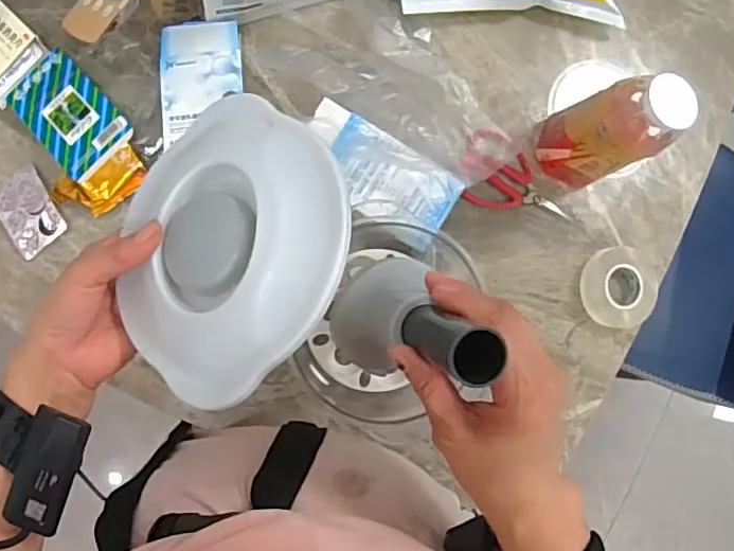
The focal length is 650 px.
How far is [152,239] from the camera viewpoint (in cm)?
35.7

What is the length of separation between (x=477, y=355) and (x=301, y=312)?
0.09m

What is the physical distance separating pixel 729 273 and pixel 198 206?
0.91 meters

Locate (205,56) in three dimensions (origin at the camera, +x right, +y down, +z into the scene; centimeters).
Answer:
(-13.9, -19.1, 53.2)

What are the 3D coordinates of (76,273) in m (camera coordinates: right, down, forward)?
(-0.168, -0.004, 0.352)

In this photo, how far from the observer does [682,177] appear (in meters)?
0.63

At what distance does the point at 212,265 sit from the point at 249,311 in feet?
0.14

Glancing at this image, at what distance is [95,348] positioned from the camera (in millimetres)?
367

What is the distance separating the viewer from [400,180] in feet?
1.79

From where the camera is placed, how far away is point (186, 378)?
347 millimetres

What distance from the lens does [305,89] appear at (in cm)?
57.3

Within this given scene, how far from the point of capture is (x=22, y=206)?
52.3cm

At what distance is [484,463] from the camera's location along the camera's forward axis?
32.4cm

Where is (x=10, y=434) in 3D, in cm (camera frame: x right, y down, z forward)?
(-21.0, 8.6, 33.2)

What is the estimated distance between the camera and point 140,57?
0.55m
